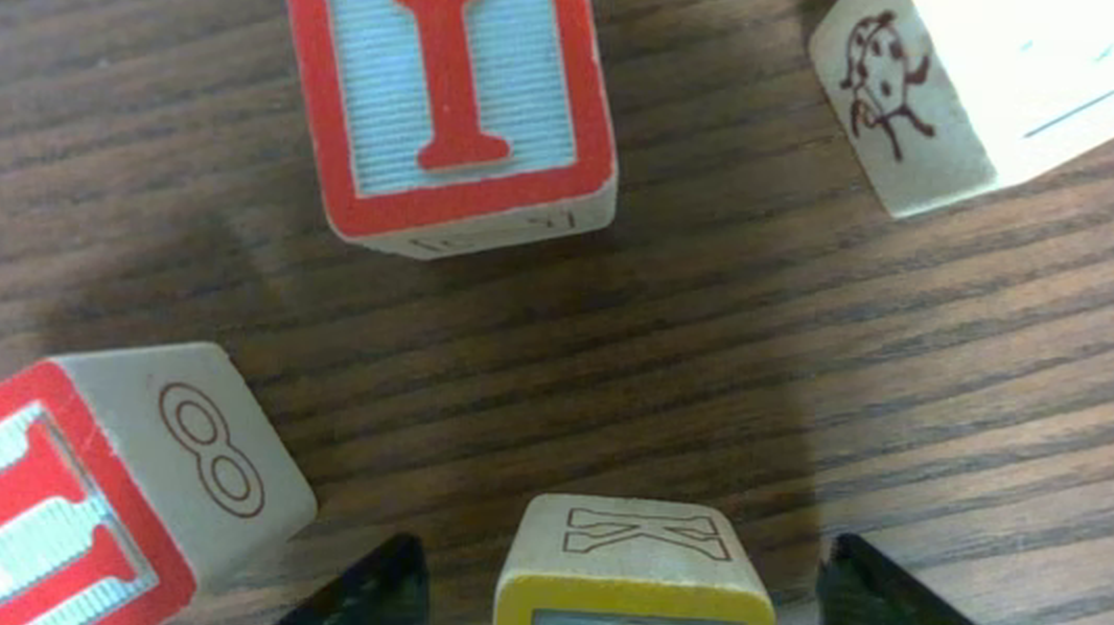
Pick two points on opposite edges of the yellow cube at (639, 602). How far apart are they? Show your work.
Physical size ≈ 2.8 cm
Edge pixels: (496, 602), (768, 602)
Apparent size = 768 − 496 = 272 px
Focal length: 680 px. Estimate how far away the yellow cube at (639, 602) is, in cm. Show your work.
Distance from the camera = focal length × physical size / apparent size = 680 × 2.8 / 272 = 7.0 cm
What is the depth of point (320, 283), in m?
0.10
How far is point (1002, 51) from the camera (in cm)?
6.9
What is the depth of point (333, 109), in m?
0.07
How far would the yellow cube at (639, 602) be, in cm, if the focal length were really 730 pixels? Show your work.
Distance from the camera = focal length × physical size / apparent size = 730 × 2.8 / 272 = 7.5 cm
